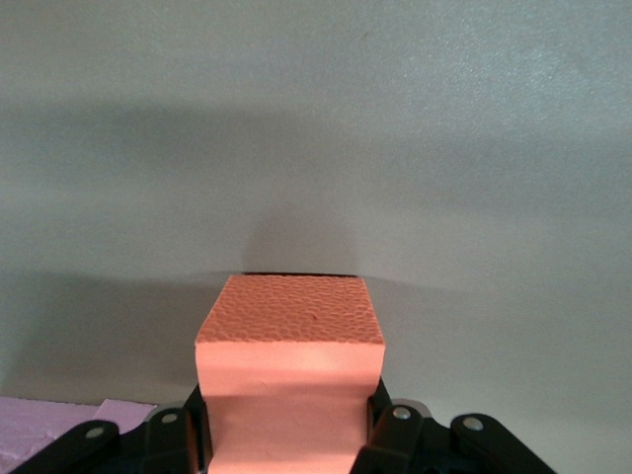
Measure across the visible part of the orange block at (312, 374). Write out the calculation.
True size ≈ 5.9 cm
Endpoints: (197, 374), (379, 374)
Size in the image = 379 − 197 = 182 px
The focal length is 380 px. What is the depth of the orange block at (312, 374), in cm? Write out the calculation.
Distance = focal length × true size ÷ size in the image = 380 × 5.9 ÷ 182 = 12.3 cm
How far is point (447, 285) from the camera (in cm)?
18.0
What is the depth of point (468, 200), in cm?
16.7
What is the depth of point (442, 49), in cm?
14.7
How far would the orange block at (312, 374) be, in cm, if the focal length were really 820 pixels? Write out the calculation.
Distance = focal length × true size ÷ size in the image = 820 × 5.9 ÷ 182 = 26.6 cm
